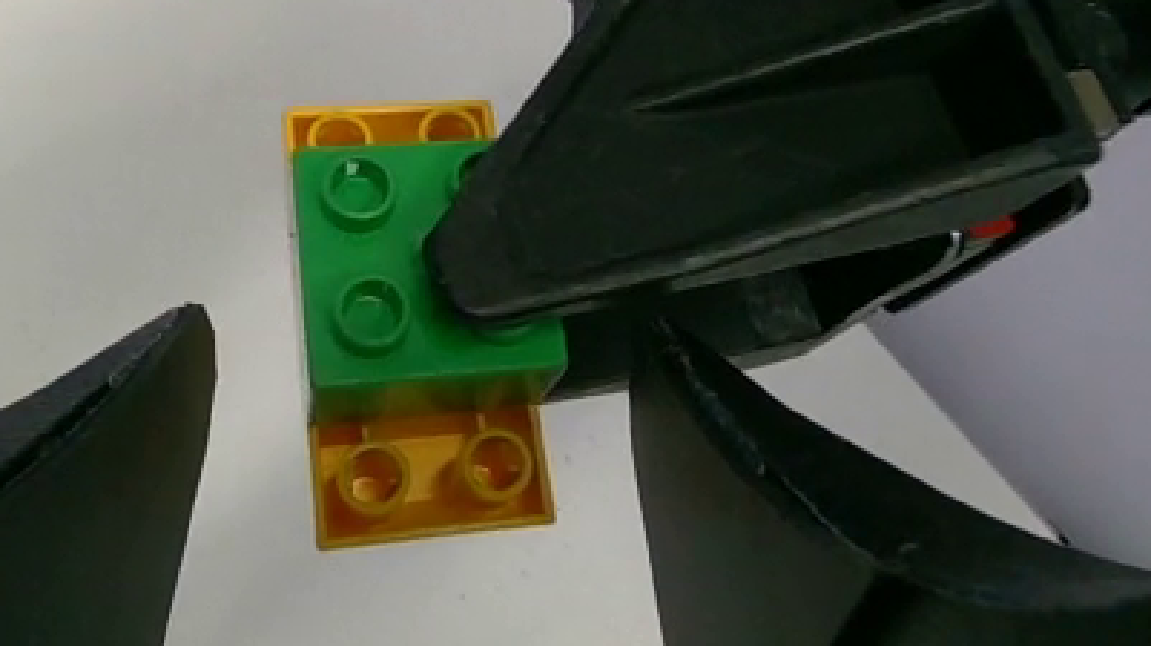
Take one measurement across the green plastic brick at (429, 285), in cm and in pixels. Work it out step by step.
Physical size ≈ 3.4 cm
Opposite edges: (419, 144), (439, 411)
Apparent size = √((439 - 419)² + (411 - 144)²) = 268 px
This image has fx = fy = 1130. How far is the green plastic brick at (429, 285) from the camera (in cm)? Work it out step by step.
Distance from the camera = focal length · physical size / apparent size = 1130 · 3.4 / 268 = 14.3 cm
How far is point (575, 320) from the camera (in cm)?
17.9
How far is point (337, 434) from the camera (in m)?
0.144
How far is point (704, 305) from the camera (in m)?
0.190
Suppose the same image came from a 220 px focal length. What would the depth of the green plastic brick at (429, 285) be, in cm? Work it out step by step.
Distance from the camera = focal length · physical size / apparent size = 220 · 3.4 / 268 = 2.8 cm
